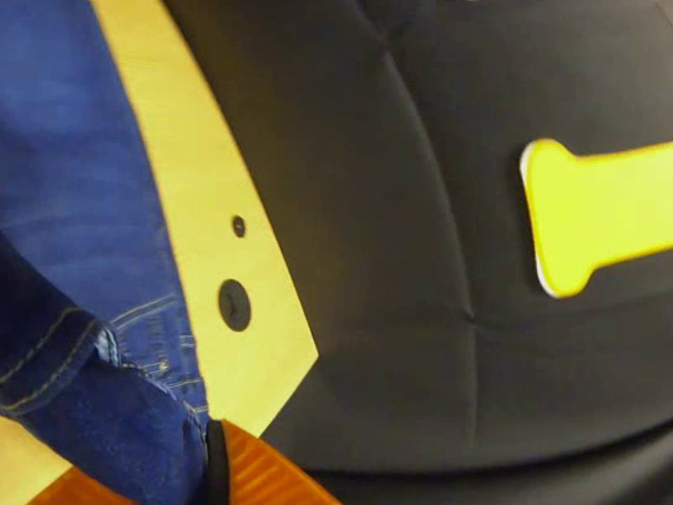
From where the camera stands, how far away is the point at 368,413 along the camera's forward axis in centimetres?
54.6

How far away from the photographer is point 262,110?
0.42m

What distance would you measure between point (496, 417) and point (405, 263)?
0.27 metres

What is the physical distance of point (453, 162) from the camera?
14.65 inches

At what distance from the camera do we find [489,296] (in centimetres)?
41.5

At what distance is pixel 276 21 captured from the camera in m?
0.36

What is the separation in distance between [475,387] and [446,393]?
0.04 meters

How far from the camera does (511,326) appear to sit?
1.370 feet

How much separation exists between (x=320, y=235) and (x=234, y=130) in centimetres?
17.2

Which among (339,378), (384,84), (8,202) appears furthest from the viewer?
(339,378)

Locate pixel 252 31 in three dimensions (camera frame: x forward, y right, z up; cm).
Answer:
(37.3, -6.7, 27.4)

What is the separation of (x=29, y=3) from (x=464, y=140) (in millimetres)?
410

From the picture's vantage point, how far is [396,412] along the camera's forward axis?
0.53m

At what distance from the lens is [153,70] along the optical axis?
351mm

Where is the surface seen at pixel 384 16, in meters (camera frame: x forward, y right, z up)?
(0.326, 0.072, 0.249)

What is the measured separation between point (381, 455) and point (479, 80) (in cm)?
57.9

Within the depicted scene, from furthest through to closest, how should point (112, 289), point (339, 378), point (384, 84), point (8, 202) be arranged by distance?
point (339, 378), point (384, 84), point (112, 289), point (8, 202)

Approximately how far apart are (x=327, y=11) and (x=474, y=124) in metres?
0.19

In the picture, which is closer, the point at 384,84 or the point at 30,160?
the point at 30,160

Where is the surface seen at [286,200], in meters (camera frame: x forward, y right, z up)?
(0.461, -0.057, 0.069)

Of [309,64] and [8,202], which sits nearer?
[8,202]

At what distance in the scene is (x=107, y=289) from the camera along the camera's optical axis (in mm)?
229
